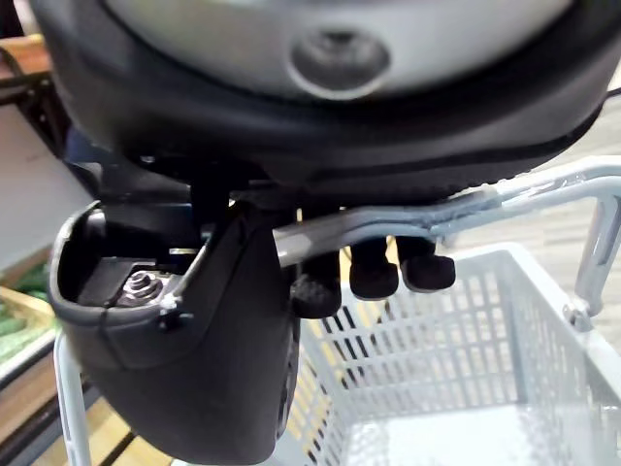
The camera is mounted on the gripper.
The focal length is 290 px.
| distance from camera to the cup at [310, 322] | cup not visible |
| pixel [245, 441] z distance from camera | 0.081 m |
